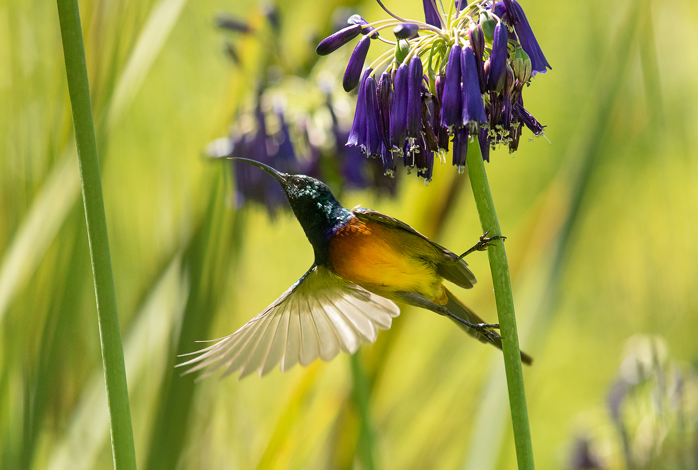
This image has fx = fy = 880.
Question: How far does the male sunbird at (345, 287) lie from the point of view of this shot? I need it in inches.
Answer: 13.6 in.

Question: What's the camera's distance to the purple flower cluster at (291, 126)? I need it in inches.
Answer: 19.7 in.

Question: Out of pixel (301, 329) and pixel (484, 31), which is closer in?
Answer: Pixel (484, 31).

